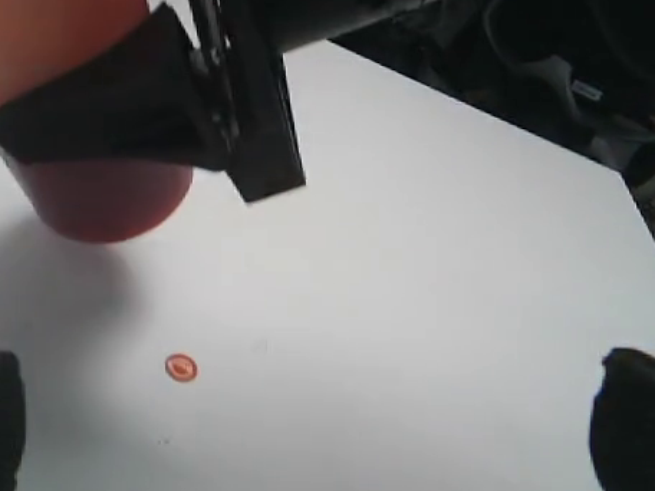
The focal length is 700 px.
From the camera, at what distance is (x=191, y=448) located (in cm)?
26.5

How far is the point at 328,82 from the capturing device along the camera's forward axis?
54.0 cm

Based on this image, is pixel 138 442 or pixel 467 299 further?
pixel 467 299

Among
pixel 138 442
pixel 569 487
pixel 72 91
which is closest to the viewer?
pixel 72 91

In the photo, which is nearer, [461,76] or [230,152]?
[230,152]

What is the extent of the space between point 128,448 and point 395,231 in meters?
0.226

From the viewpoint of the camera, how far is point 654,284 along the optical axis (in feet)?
1.738

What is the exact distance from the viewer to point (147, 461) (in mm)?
254

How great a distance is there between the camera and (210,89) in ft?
0.626

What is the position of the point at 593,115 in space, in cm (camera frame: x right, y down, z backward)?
(58.7, -28.7, -158.7)

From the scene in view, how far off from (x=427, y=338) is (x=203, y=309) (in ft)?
0.404

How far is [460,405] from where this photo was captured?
1.136 ft

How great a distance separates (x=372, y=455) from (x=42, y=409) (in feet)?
0.437

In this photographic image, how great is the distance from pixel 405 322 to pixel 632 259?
25.6 centimetres

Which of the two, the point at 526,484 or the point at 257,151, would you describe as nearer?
the point at 257,151

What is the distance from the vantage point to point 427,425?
1.070 feet

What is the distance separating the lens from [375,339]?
35.4 cm

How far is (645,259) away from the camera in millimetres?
554

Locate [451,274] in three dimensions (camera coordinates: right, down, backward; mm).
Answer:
(74, 18, -425)

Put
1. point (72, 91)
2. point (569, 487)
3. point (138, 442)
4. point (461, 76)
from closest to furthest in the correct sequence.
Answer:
point (72, 91), point (138, 442), point (569, 487), point (461, 76)

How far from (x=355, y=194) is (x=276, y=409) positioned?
0.600 ft

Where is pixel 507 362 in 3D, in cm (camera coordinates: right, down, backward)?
(9.7, 6.3, -38.7)

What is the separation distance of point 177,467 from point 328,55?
0.401 m
